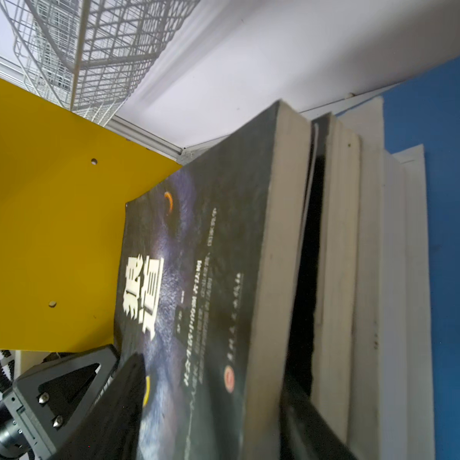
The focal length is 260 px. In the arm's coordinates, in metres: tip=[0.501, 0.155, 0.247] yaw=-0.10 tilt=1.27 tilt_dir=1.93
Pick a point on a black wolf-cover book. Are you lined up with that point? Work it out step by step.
Black wolf-cover book: pixel (193, 232)
Going straight down, the gripper lands at: (197, 369)
Gap right in the image ≈ 0.007 m
Gap up in the image ≈ 0.049 m
Image right, in the arm's axes = (cos(yaw), sin(yaw)) = (cos(-0.10), sin(-0.10)) = (0.995, -0.100)
Image up, in the arm's axes = (-sin(yaw), cos(yaw)) = (0.100, 0.995)
Move = gap right · image right + gap up · image up = 0.007 · (0.995, -0.100) + 0.049 · (0.100, 0.995) = (0.012, 0.048) m
New position = tip + move = (0.501, 0.155) + (0.012, 0.048) = (0.513, 0.203) m
Distance to move = √(0.012² + 0.048²) = 0.049 m
Lined up (within 0.02 m)? 0.049 ≥ 0.02, so no
